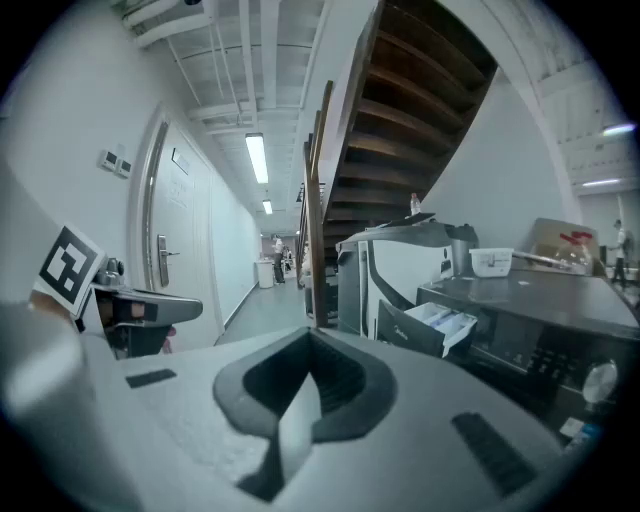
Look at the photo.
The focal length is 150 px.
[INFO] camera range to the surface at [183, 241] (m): 1.125
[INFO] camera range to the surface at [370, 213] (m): 1.737
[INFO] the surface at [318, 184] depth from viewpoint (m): 1.631
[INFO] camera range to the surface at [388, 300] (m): 0.680
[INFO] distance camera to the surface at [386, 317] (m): 0.327
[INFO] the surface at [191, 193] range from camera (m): 1.198
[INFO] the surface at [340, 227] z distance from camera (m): 1.847
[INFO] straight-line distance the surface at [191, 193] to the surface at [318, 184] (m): 1.357
